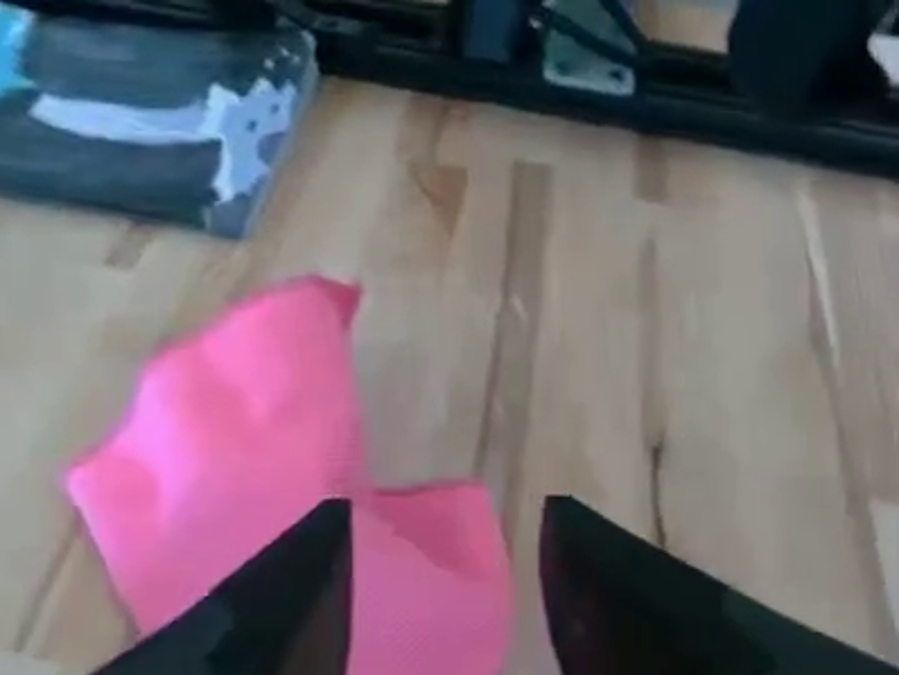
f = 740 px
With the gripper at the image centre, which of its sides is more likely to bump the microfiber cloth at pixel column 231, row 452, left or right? Left
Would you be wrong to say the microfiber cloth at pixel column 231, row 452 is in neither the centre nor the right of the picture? No
